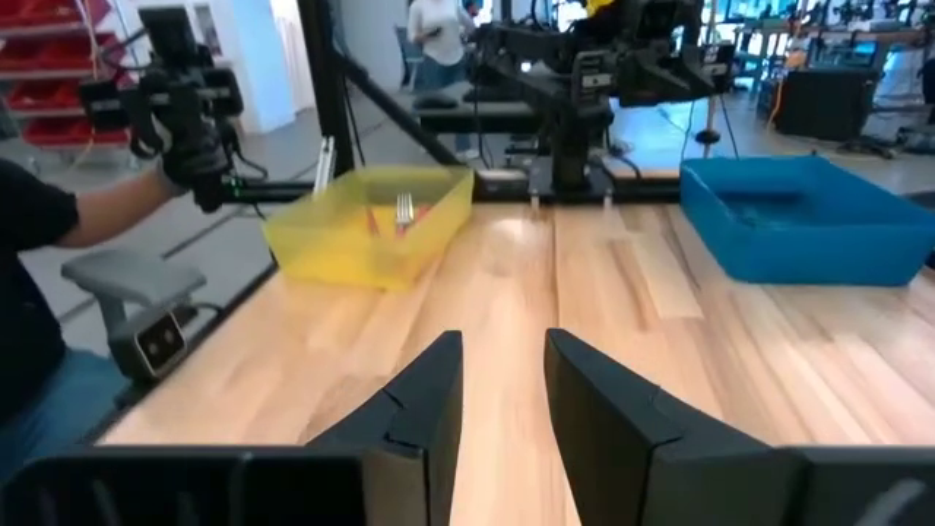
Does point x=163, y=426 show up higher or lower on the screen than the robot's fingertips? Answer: Lower
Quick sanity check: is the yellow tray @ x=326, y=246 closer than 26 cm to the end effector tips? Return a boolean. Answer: False
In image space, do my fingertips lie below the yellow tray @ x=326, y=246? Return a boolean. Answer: True
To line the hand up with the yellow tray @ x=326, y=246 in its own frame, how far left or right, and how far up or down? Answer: 16.2 cm left; 10.7 cm down
